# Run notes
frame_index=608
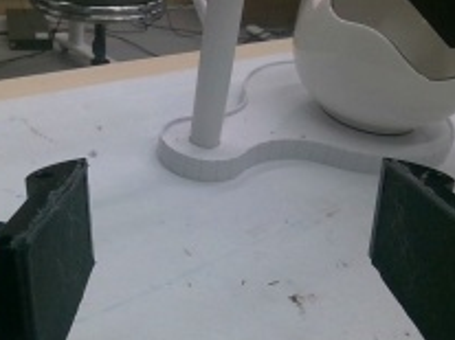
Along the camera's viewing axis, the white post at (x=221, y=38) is 10 inches out.
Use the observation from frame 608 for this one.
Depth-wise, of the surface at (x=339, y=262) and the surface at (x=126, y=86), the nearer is the surface at (x=339, y=262).
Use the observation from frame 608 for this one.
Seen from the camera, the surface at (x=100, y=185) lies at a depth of 11 inches.
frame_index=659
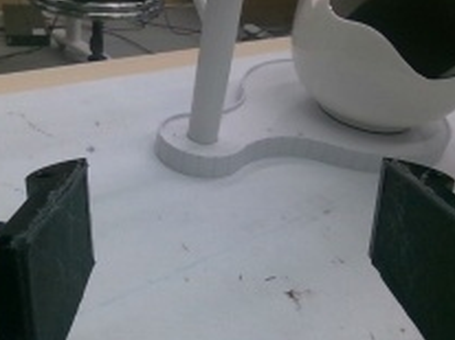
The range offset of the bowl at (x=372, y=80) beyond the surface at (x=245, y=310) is 4 inches.
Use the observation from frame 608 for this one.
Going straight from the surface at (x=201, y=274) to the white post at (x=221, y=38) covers 5 inches.
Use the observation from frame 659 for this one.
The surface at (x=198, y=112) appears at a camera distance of 11 inches.
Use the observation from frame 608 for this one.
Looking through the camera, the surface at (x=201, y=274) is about 9 inches away.
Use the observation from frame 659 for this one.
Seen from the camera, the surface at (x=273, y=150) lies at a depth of 13 inches.
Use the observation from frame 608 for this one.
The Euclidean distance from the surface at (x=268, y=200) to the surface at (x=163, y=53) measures 77 inches.
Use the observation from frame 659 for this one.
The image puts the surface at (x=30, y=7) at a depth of 80 inches.
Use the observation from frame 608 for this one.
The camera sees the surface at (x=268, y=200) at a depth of 11 inches.
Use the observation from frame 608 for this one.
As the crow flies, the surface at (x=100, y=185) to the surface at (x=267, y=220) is 4 inches.
